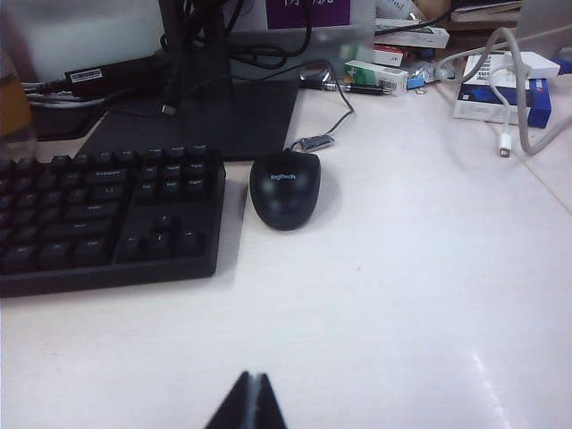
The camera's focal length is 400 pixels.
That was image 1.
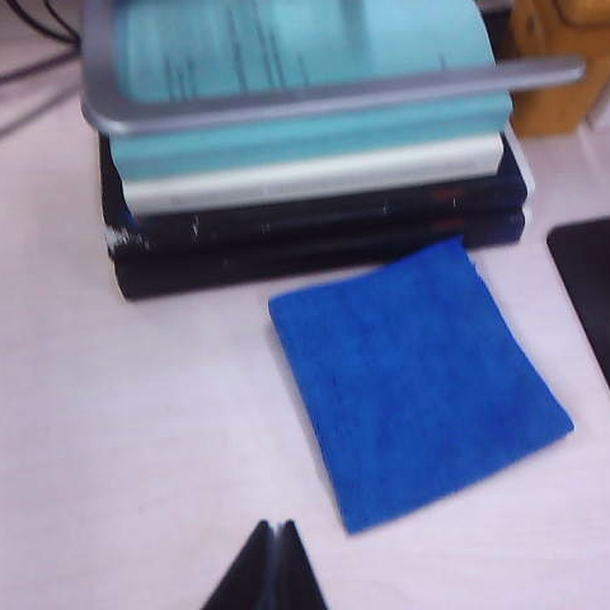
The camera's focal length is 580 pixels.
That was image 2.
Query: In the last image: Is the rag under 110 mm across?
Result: nope
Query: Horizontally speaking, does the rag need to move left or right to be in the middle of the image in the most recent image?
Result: left
